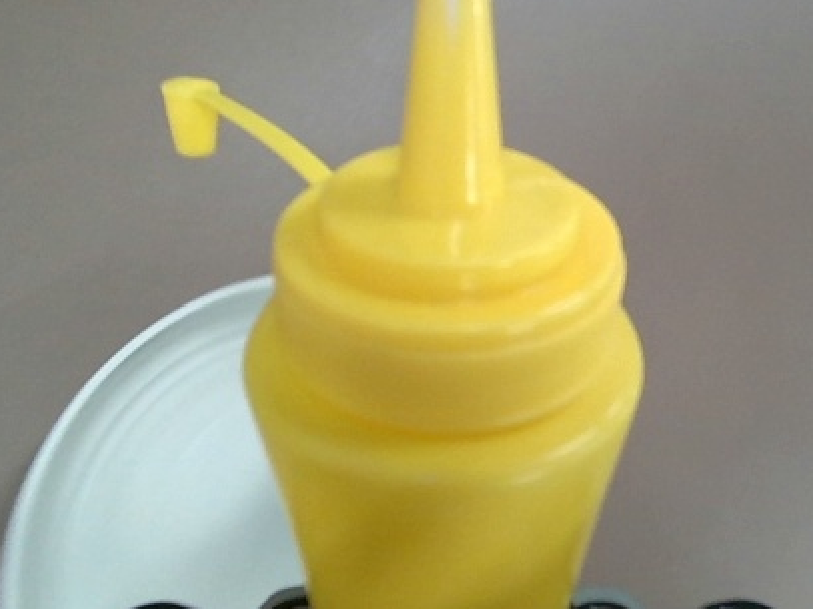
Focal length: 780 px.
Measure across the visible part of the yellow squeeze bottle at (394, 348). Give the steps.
Real size ~ 4.6 cm
Edge pixels: (249, 388), (620, 287)
Size in the image = sqrt((620 - 249)**2 + (388 - 287)**2) = 385 px
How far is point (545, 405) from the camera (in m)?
0.08
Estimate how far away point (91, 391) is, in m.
0.25
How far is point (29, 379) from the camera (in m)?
0.26
